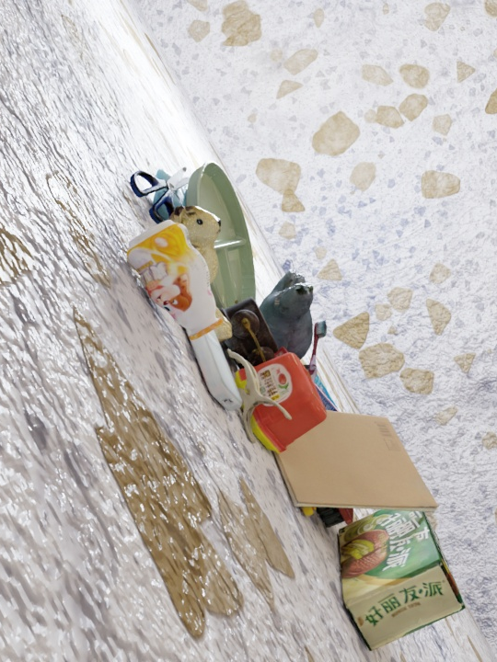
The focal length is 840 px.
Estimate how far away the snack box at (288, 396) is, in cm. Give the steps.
Edges: (261, 363), (299, 437)
Physical size ≈ 9.4 cm
Size in pixels = √((299 − 261)² + (437 − 363)²) = 83 px
Distance = focal length × physical size / size in pixels = 840 × 9.4 / 83 = 95.1 cm
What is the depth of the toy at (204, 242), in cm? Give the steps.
Edges: (180, 205), (231, 336)
Physical size ≈ 15.7 cm
Size in pixels = √((231 − 180)² + (336 − 205)²) = 141 px
Distance = focal length × physical size / size in pixels = 840 × 15.7 / 141 = 93.5 cm
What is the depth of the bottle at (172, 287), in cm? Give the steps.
Edges: (151, 227), (221, 340)
Physical size ≈ 12.2 cm
Size in pixels = √((221 − 151)² + (340 − 227)²) = 133 px
Distance = focal length × physical size / size in pixels = 840 × 12.2 / 133 = 77.1 cm
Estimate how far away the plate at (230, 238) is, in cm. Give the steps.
Edges: (199, 167), (244, 300)
Physical size ≈ 18.9 cm
Size in pixels = √((244 − 199)² + (300 − 167)²) = 140 px
Distance = focal length × physical size / size in pixels = 840 × 18.9 / 140 = 113.4 cm
